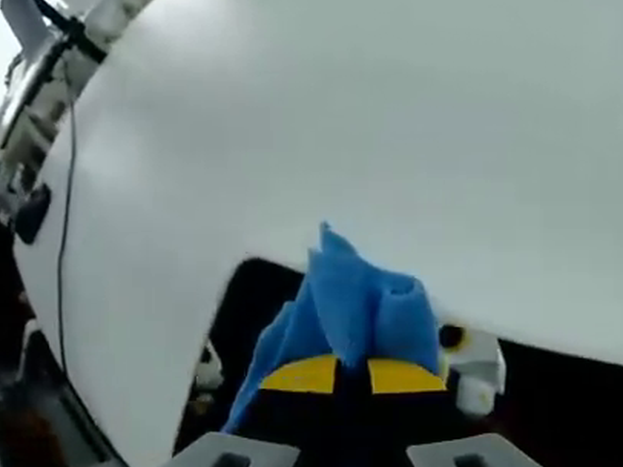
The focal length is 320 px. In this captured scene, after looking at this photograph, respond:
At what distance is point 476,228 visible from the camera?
13.3cm

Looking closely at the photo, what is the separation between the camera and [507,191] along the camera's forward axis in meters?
0.131

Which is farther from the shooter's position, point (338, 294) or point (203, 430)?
point (203, 430)

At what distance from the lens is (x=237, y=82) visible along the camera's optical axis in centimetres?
23.5

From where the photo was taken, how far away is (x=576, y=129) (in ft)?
0.398

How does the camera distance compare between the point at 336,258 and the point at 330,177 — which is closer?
the point at 336,258

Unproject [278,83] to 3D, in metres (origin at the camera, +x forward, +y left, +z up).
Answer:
(0.214, 0.025, 0.107)

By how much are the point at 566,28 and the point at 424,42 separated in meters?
0.110

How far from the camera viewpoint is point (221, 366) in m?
0.160

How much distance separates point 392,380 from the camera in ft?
0.289

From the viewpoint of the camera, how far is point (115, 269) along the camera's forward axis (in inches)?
8.94

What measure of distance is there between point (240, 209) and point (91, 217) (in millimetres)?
198

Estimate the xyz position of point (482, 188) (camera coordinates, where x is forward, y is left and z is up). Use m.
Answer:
(0.136, -0.080, 0.021)

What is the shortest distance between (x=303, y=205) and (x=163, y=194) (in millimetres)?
122

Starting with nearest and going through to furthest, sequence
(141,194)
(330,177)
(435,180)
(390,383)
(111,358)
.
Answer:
(390,383)
(435,180)
(330,177)
(111,358)
(141,194)

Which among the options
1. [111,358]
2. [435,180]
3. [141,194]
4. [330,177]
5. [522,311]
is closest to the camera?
[522,311]

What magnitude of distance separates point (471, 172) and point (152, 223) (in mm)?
213

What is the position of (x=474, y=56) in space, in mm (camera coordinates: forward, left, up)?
(158, -99, 108)

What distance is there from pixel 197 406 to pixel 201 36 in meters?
0.353

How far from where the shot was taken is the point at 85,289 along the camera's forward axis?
9.51 inches

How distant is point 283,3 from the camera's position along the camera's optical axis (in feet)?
0.845

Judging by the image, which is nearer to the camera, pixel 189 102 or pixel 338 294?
pixel 338 294

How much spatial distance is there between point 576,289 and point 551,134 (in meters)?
0.080
